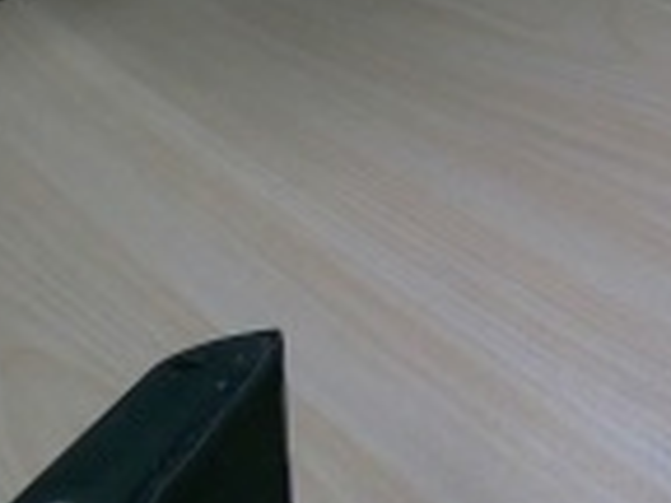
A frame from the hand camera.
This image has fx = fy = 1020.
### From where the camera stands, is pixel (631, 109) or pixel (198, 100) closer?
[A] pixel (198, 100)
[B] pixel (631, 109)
B

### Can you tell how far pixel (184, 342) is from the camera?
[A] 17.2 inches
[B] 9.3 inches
B

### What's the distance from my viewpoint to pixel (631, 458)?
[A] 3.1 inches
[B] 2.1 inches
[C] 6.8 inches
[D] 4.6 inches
C

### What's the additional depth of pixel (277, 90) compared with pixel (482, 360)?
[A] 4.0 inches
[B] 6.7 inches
A

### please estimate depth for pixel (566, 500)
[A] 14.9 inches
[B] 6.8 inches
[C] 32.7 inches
B

